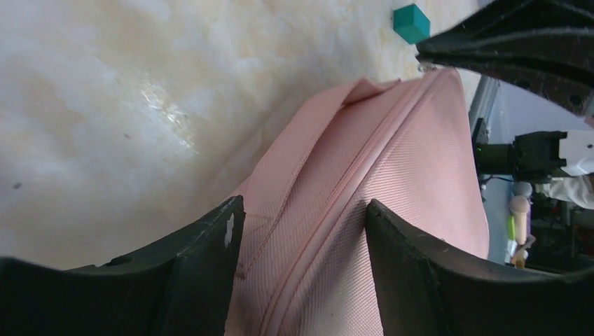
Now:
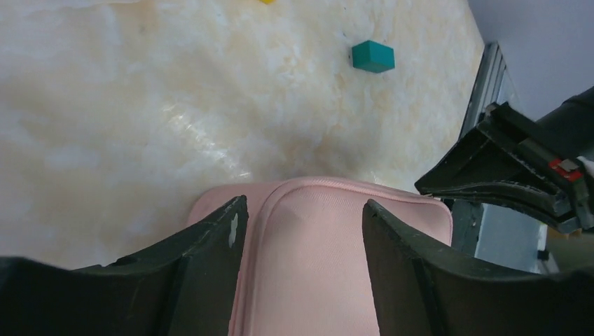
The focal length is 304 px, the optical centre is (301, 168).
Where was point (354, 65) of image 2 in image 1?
[394, 28]
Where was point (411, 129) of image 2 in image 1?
hidden
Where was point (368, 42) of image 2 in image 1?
[413, 6]
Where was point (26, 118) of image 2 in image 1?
out of view
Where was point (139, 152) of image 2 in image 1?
[208, 25]
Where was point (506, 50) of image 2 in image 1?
hidden
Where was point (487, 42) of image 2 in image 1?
hidden
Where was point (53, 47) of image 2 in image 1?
out of view
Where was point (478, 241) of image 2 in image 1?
hidden
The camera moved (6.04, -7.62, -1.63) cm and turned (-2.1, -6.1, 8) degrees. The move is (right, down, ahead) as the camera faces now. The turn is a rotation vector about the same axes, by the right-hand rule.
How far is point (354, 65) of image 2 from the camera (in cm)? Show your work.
Same point in image 1: (394, 28)
Lens distortion: small
With the camera's turn undone = (394, 28) rotated by (2.1, 6.1, -8) degrees = (410, -6)
Disparity in y = -6 - 65 = -71 px
Pixels from centre = -6 - 168 = -174 px
Depth = (focal length * move down - pixels from centre * move ahead) / disparity = (304 * (-7.62) - (-174) * (-1.63)) / (-71) = (-2316.48 - 283.62) / (-71) = -2600.1 / (-71) = 36.6 cm
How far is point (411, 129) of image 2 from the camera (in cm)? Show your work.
Same point in image 1: hidden, so can't triangulate
Depth by eye ~ 43.8 cm
